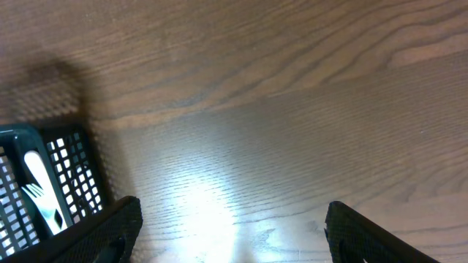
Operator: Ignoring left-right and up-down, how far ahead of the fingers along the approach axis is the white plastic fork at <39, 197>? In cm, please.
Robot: About 18.0 centimetres along the axis.
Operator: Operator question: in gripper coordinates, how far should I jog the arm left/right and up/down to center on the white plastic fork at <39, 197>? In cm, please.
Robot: Shift 26.4 centimetres to the left and 14.6 centimetres down.
